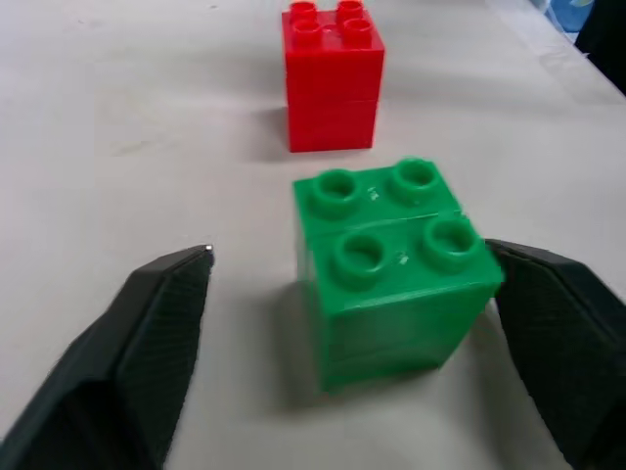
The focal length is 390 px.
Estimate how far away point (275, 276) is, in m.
0.103
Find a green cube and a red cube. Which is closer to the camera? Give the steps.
Green cube: at (391, 264), depth ≈ 7.1 cm
Red cube: at (334, 84), depth ≈ 12.4 cm
Comparison: 7.1 < 12.4
Closer to the camera: green cube
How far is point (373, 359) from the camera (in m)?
0.081
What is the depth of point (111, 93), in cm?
15.8
